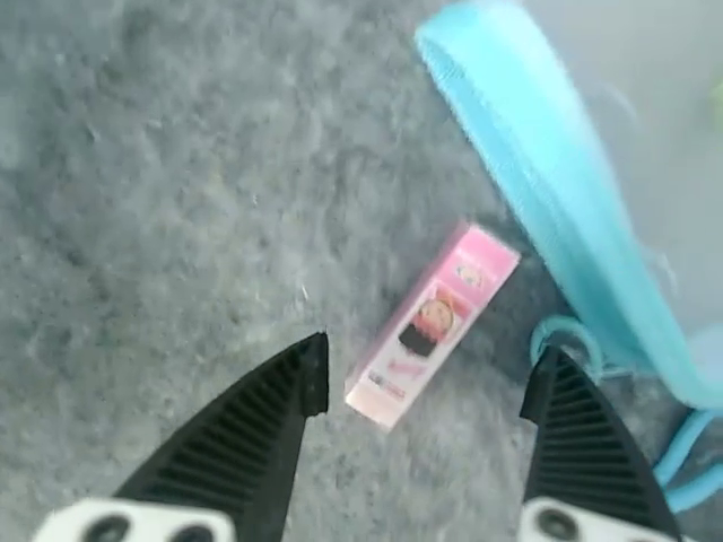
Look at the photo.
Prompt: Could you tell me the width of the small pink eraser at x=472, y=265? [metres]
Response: It measures about 0.019 m.

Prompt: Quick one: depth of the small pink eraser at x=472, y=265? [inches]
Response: Roughly 5.3 in.

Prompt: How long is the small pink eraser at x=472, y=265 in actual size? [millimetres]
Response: It's about 63 mm long.

